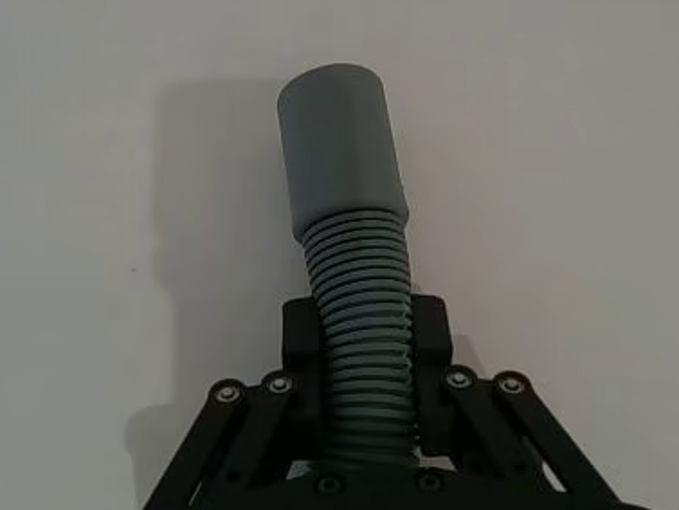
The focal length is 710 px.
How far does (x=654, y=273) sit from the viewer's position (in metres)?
0.17

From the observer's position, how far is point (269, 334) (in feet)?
0.55

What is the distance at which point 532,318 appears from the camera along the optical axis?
0.17 meters

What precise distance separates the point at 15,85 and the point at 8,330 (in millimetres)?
67

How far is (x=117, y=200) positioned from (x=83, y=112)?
0.090 feet

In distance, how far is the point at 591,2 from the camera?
0.19m

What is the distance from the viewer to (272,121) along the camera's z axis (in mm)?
184

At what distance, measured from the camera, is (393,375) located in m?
0.16

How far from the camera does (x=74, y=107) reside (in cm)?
18.5

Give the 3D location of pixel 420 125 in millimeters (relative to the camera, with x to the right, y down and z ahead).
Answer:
(21, -34, 183)

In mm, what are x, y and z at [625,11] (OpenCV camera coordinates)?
(79, -67, 193)

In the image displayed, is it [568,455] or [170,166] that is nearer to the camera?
[568,455]

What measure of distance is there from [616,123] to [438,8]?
0.06 metres

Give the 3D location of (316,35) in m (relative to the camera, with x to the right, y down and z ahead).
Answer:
(-0.006, -0.060, 0.192)

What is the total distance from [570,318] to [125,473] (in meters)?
0.11

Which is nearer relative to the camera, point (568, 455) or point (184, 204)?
point (568, 455)

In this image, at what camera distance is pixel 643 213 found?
0.575 feet

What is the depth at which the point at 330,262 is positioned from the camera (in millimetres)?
165
